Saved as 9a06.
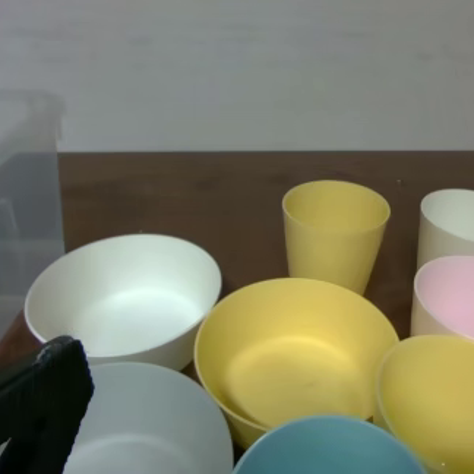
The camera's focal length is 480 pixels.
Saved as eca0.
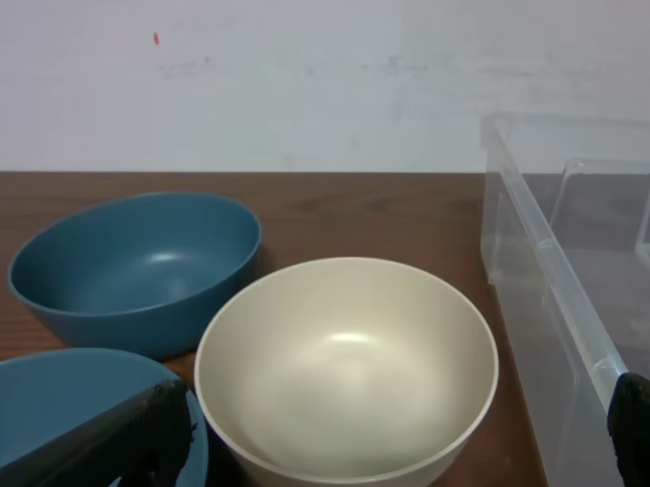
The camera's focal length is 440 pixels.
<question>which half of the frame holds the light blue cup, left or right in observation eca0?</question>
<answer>Left</answer>
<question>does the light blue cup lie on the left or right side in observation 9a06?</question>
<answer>Right</answer>
